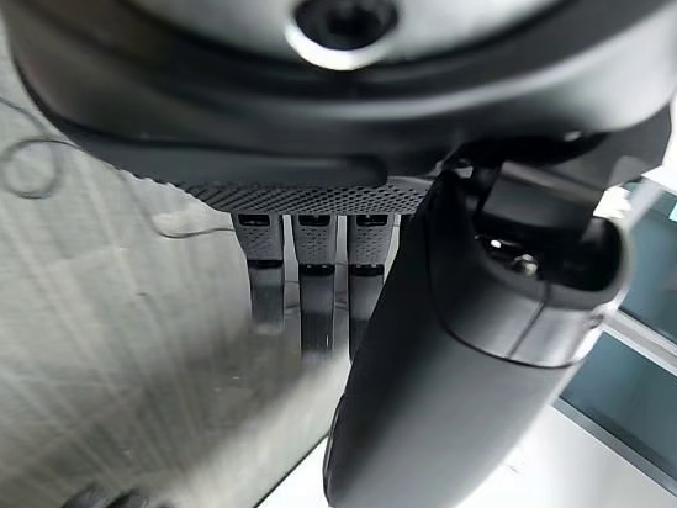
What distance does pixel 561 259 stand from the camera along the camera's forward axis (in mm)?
63

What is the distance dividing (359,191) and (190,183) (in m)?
0.040

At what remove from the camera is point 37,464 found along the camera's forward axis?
79.7 cm

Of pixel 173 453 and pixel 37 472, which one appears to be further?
pixel 173 453

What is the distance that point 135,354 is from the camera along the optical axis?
845 millimetres

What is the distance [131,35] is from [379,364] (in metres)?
0.065

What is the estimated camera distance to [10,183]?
1.884ft

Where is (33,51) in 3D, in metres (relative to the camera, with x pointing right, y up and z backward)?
(-0.039, 0.026, -0.050)

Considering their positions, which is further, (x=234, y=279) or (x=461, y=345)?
(x=234, y=279)

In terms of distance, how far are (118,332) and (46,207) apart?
30.0cm

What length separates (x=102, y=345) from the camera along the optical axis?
78.3 centimetres

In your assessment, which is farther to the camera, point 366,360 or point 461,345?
point 366,360

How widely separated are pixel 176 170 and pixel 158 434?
1180 mm

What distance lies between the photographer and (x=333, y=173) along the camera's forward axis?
6.5 centimetres

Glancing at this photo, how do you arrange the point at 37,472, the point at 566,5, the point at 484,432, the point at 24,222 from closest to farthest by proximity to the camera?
the point at 566,5
the point at 484,432
the point at 24,222
the point at 37,472

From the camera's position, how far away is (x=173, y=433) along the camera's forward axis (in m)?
1.050

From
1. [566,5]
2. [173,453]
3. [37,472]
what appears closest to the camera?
[566,5]

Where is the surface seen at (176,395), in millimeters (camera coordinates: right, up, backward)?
(-436, -382, -989)

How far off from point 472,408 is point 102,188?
0.749 m

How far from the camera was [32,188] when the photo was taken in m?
0.595

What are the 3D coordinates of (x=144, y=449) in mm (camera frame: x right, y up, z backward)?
(-536, -542, -1003)

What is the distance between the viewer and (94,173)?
2.114ft

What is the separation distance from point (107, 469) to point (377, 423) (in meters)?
1.186
